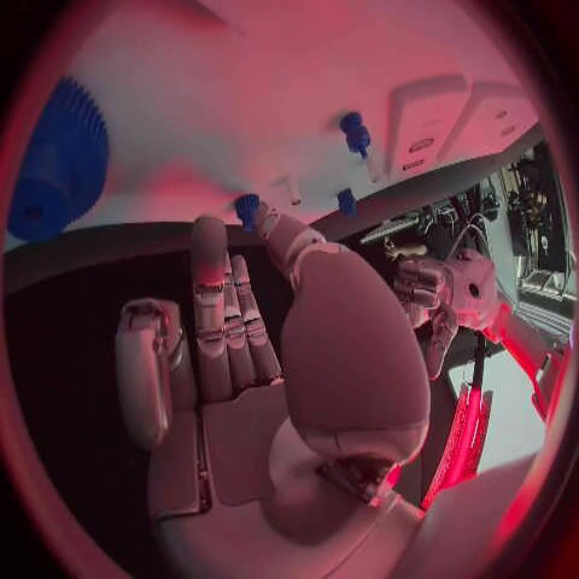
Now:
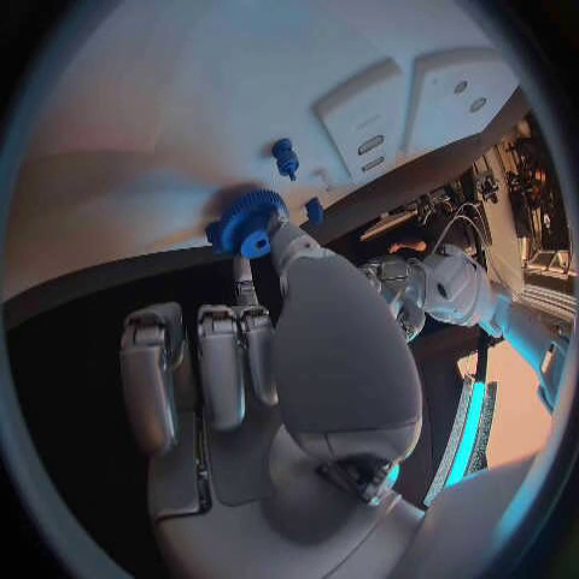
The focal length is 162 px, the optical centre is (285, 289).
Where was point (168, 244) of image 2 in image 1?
[186, 215]
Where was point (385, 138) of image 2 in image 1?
[434, 142]
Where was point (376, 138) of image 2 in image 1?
[427, 140]
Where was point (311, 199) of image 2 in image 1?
[344, 190]
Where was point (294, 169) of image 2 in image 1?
[366, 145]
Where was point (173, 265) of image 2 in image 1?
[183, 246]
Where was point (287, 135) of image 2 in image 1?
[358, 110]
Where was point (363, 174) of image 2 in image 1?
[402, 172]
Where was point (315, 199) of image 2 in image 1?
[348, 190]
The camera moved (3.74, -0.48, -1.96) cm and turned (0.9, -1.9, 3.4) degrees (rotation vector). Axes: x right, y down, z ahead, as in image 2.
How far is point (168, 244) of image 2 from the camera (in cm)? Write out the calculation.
Same point in image 1: (186, 215)
Lens distortion: too large to triangulate
Estimated depth ≈ 13.1 cm
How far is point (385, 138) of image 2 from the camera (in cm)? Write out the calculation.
Same point in image 1: (434, 142)
Lens distortion: too large to triangulate
Estimated depth ≈ 9.3 cm
